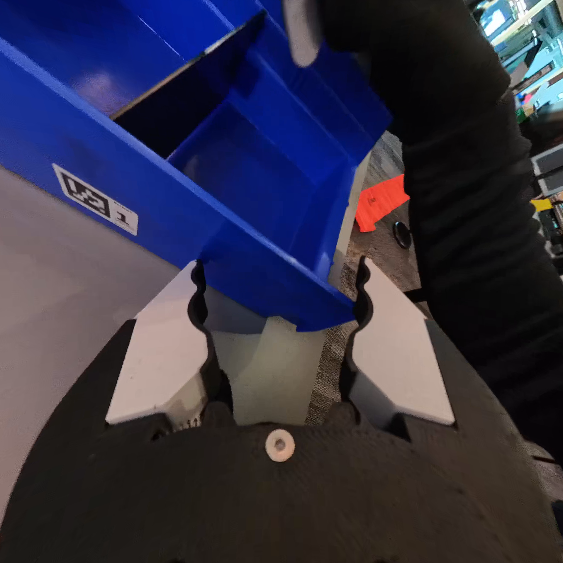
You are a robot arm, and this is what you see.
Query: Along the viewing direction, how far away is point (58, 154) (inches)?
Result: Approximately 3.9 in.
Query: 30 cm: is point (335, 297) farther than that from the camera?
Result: no
